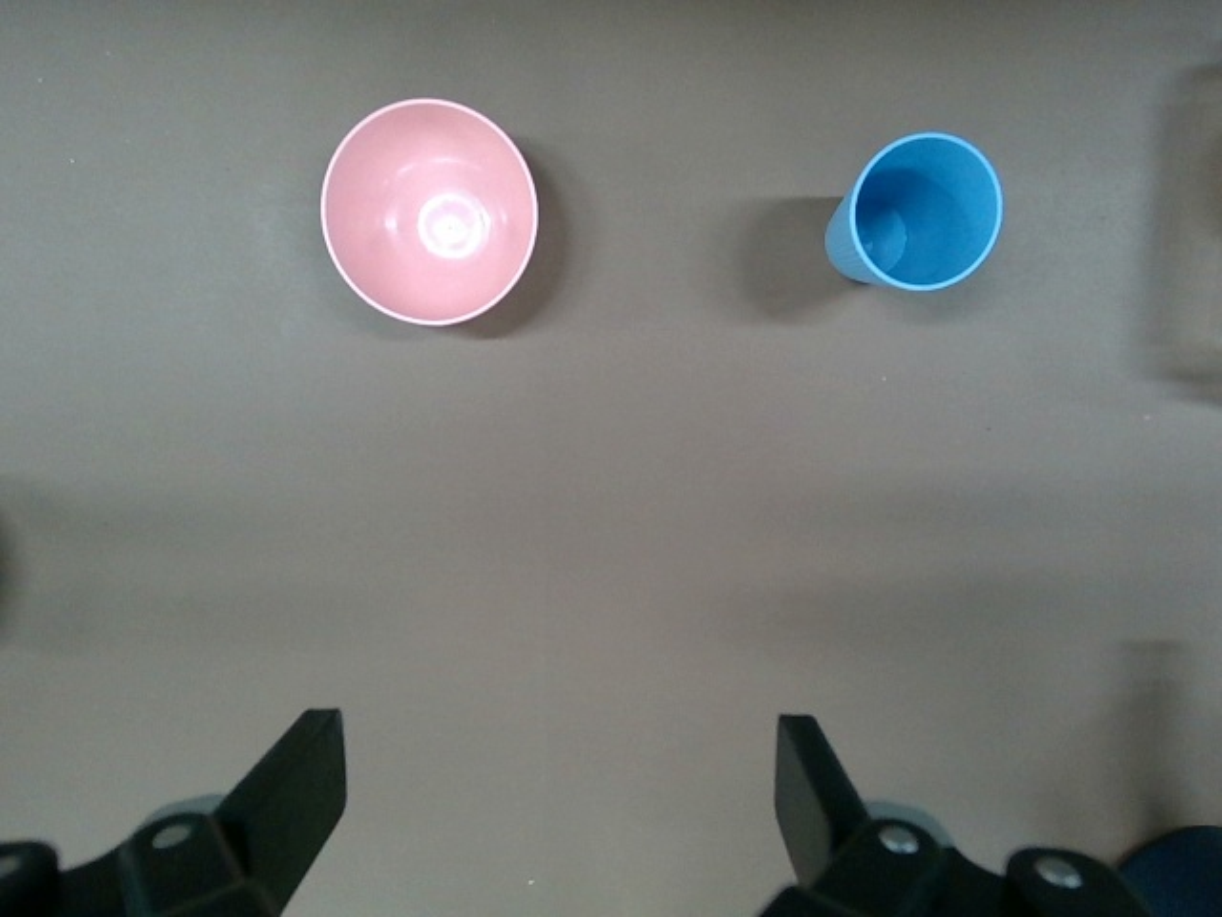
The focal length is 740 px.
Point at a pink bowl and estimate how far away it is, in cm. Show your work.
Location: (430, 205)
Opposite edges: (429, 100), (429, 323)
Size in the image = 323 − 100 = 223 px
Actual size ≈ 13.7 cm
Distance = focal length × actual size / size in the image = 740 × 13.7 / 223 = 45.5 cm
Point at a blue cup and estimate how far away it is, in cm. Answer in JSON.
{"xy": [919, 224], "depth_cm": 47.8}
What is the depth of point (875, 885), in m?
0.094
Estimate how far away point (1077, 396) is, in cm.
51.6
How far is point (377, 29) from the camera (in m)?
0.492
